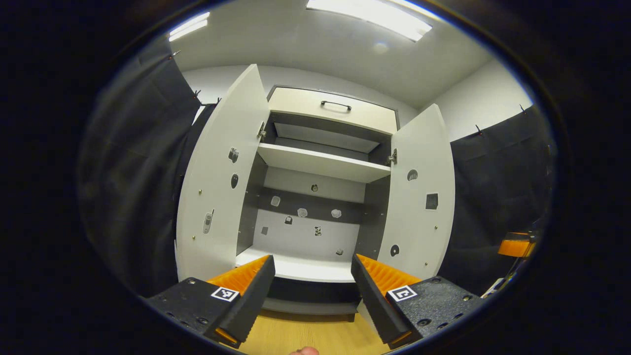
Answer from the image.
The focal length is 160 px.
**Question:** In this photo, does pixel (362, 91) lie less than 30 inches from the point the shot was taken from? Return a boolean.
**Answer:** False

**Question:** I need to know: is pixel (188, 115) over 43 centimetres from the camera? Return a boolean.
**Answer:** True

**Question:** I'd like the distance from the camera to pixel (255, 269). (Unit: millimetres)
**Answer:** Somewhere near 95 millimetres.

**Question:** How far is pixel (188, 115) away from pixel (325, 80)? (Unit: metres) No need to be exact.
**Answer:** Roughly 1.30 metres in a straight line.

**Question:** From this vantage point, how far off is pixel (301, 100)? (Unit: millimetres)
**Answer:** Roughly 328 millimetres.

